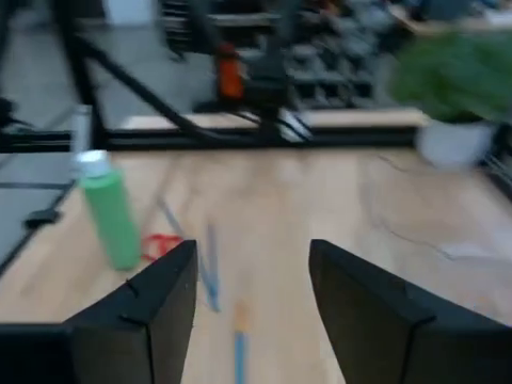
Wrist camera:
**Question:** find the forward offset of the green bottle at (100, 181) from the fingertips along the gripper's axis
(in cm) Format: JSON
**Answer:** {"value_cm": 27.5}

**Question:** If I wanted my jaws lined up with the green bottle, how far would I slide sideways (cm)? Format: JSON Positive means left.
**Answer:** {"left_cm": 14.6}

